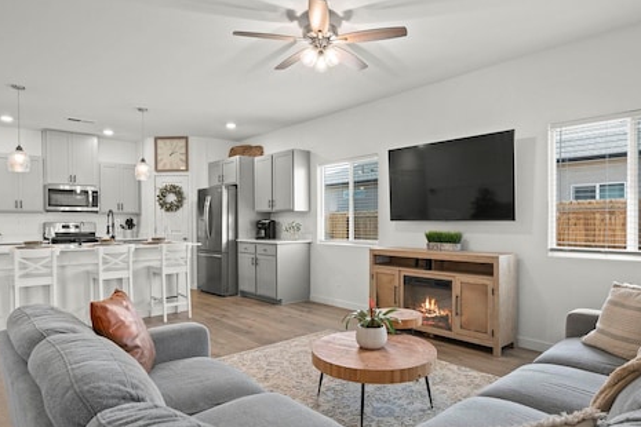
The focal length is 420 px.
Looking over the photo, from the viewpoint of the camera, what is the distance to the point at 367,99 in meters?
5.39

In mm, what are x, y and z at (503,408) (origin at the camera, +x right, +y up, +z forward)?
(743, -790, 1648)

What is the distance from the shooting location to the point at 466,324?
3943 millimetres

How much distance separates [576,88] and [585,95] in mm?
97

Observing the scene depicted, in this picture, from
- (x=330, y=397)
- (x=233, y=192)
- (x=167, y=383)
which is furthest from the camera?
(x=233, y=192)

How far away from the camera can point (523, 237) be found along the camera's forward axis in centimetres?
396

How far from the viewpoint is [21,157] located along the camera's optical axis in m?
4.94

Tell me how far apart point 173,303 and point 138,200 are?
333cm

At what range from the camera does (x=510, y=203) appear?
13.0 feet

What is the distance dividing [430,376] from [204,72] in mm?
3648

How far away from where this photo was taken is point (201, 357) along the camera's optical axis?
2.39 meters

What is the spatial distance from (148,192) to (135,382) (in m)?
7.36

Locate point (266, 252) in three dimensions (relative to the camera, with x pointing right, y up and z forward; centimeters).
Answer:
(-79, -60, 629)

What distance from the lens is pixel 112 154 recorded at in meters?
7.98

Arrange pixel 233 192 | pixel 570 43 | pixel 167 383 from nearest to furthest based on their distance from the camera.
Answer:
pixel 167 383 < pixel 570 43 < pixel 233 192

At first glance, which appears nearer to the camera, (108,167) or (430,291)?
(430,291)

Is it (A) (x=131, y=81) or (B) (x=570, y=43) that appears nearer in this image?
(B) (x=570, y=43)

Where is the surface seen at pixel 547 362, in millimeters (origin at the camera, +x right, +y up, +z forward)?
(1253, -825, 2241)

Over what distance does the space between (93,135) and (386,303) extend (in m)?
6.05

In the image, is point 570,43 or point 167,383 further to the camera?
point 570,43

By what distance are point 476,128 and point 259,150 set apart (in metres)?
4.04

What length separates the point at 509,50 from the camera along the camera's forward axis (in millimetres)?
3829

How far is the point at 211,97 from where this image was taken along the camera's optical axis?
17.5 ft
